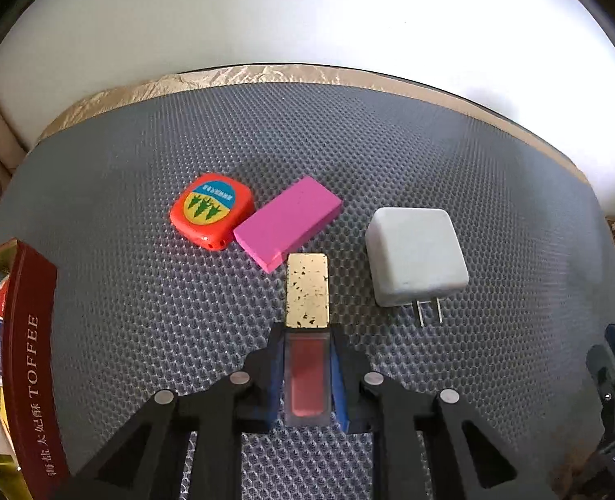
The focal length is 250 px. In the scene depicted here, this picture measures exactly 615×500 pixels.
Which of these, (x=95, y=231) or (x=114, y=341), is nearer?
(x=114, y=341)

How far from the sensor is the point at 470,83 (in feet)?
0.836

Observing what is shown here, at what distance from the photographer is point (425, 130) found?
201 millimetres

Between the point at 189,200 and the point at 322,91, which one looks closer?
the point at 189,200

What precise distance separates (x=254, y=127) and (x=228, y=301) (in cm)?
14.4

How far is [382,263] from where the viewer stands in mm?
113

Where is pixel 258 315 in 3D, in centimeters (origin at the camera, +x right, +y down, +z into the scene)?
(-2.5, 3.3, 12.4)

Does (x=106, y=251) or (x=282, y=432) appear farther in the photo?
(x=106, y=251)

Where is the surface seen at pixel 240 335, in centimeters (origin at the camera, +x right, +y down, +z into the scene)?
(-3.4, 4.3, 11.8)

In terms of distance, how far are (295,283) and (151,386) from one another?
0.099 meters

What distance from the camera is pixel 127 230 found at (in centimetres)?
14.3

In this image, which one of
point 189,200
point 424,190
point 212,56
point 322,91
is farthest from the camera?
point 212,56

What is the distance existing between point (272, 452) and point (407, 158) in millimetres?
216

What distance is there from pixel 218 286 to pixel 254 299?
0.021 meters

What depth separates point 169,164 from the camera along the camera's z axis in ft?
0.557

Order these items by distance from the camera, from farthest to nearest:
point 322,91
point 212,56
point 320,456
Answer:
point 212,56 > point 322,91 > point 320,456

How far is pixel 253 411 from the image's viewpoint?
64 millimetres

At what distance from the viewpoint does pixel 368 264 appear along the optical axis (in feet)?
0.452

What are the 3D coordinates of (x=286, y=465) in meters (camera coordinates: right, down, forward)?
(-0.010, 0.105, 0.089)

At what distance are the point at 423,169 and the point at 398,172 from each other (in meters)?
0.025

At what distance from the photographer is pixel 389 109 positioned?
212 mm

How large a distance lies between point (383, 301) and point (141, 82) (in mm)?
433

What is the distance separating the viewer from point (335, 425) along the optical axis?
0.326 feet
